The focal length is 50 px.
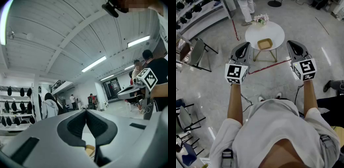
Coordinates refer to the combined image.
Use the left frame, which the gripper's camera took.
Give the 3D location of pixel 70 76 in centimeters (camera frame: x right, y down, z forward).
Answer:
(-95.7, -53.3, 348.7)

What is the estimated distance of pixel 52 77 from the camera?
2570mm

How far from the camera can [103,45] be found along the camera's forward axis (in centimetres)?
157.5

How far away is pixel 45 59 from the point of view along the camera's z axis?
5.156 ft

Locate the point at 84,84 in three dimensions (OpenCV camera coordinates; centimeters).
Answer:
(1.6, 1.6, 471.8)

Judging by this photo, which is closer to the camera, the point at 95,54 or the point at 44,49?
the point at 44,49

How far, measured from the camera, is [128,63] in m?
3.025

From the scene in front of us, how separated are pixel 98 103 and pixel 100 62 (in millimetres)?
2973

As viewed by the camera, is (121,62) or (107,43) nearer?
(107,43)

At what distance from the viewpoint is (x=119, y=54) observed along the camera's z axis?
2030 millimetres

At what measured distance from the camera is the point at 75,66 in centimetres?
251.8

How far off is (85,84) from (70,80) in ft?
5.066

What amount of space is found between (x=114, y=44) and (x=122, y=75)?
4.278 m

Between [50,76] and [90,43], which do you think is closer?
[90,43]

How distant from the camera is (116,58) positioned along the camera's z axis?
2.402 m

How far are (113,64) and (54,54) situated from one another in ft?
11.251

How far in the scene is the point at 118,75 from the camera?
4.705 meters
